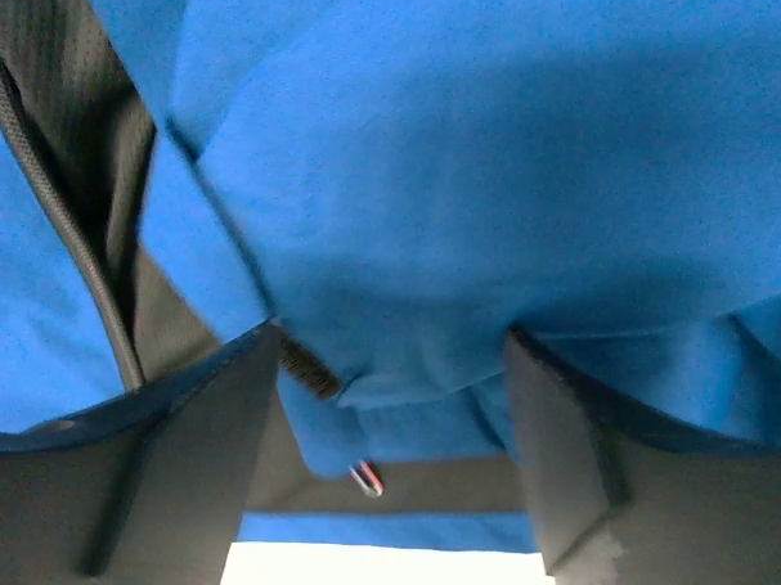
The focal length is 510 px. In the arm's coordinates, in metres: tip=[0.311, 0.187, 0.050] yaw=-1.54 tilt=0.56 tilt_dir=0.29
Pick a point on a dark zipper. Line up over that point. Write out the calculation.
Dark zipper: at (13, 116)
Spot straight below the gripper: (396, 327)
Offset right in the image ≈ -0.115 m
Offset up in the image ≈ 0.063 m
Image right, in the arm's axes = (cos(yaw), sin(yaw)) = (cos(-1.54), sin(-1.54)) = (0.031, -1.000)
Image up, in the arm's axes = (-sin(yaw), cos(yaw)) = (1.000, 0.031)
Move = offset right × image right + offset up × image up = -0.115 × (0.031, -1.000) + 0.063 × (1.000, 0.031) = (0.059, 0.117) m
Goal = tip + move = (0.311, 0.187) + (0.059, 0.117) = (0.370, 0.304) m
Distance to move = √(0.059² + 0.117²) = 0.131 m
Lined up to begin with (within 0.02 m)? 0.131 ≥ 0.02, so no
